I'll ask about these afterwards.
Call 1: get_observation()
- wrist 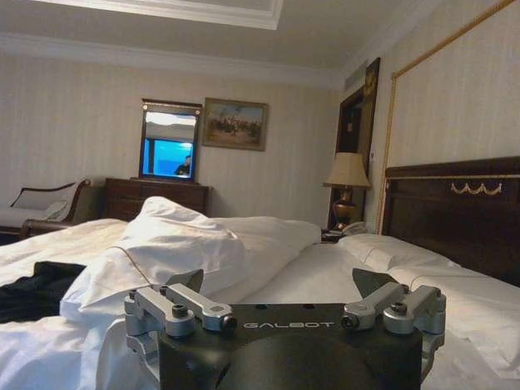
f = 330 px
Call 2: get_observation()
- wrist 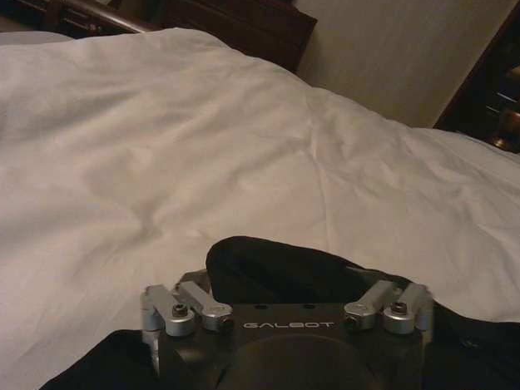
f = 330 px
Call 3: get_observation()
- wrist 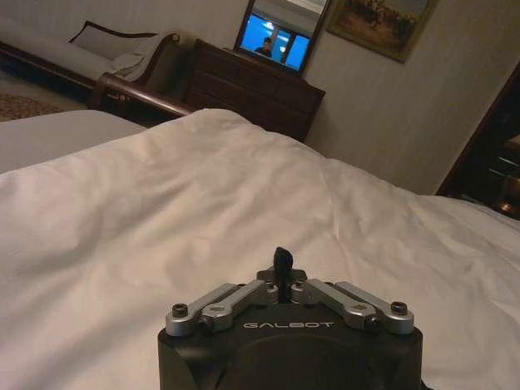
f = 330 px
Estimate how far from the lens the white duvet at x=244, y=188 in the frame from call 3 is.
0.67m.

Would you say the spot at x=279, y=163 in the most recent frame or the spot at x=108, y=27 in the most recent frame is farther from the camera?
The spot at x=108, y=27 in the most recent frame.

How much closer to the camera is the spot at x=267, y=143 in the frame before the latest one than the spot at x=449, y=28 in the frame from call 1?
1.53m.

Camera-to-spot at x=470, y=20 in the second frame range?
2.90m.

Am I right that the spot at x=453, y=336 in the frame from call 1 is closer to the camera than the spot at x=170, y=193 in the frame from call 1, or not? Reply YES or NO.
YES.

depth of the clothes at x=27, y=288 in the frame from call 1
0.88m.

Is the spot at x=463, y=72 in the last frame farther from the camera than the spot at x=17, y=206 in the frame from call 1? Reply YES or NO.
NO.

